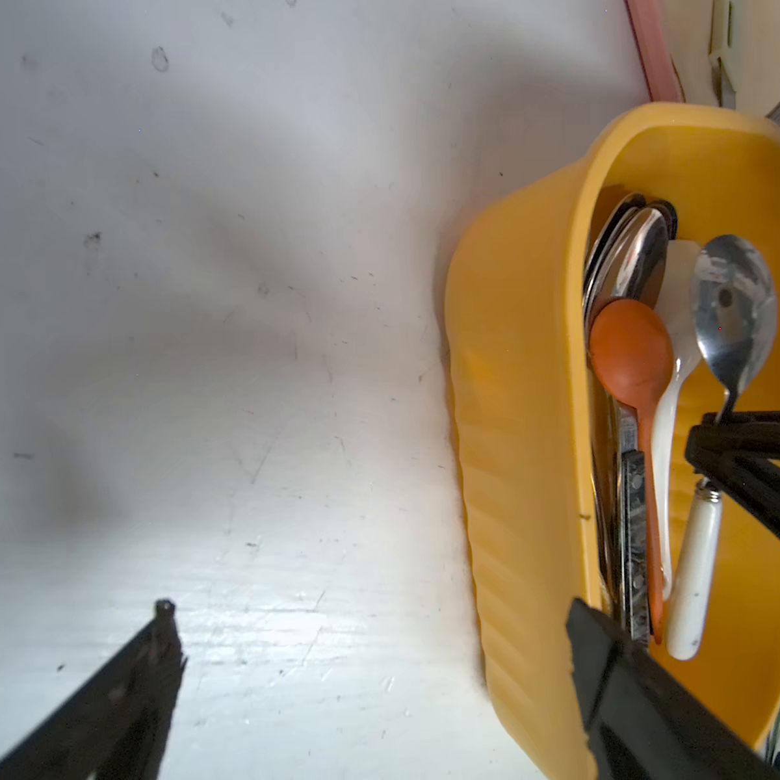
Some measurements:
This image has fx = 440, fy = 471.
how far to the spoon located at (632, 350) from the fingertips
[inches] Roughly 6.3 in.
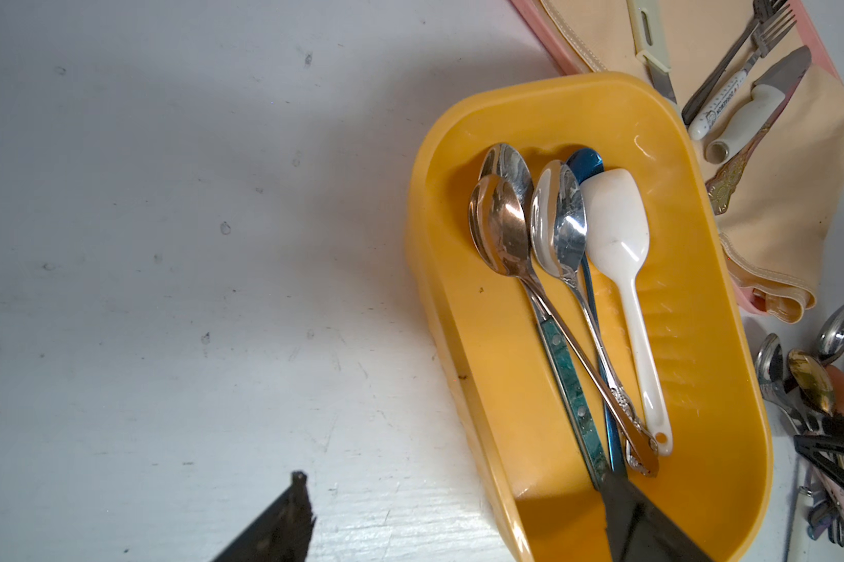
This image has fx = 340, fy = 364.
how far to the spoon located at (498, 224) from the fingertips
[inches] Roughly 5.0 in.
